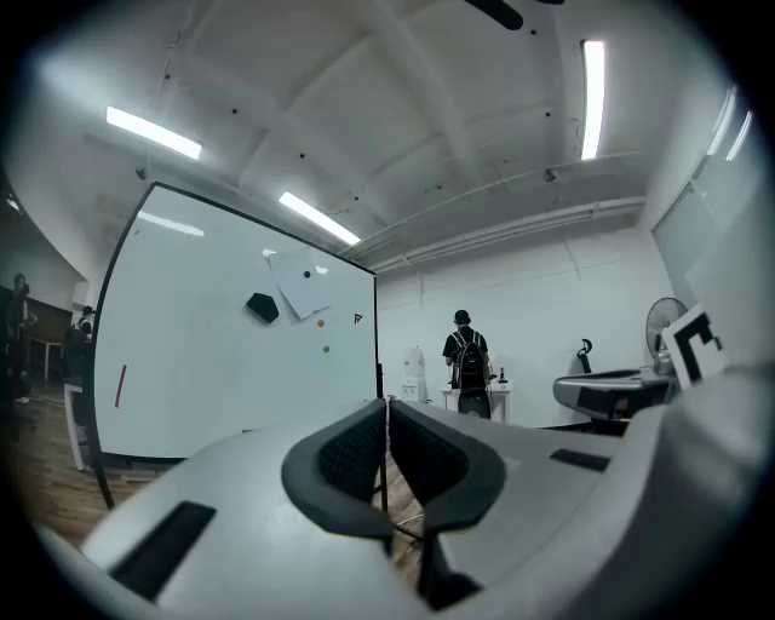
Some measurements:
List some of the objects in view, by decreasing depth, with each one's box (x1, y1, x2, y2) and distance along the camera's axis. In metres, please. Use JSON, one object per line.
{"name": "white table", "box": [441, 379, 513, 424], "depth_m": 1.817}
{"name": "black backpack", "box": [452, 331, 487, 391], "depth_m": 1.721}
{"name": "white paper sheet", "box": [269, 248, 331, 320], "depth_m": 0.794}
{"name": "black pentagon magnet", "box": [246, 293, 279, 323], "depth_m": 0.601}

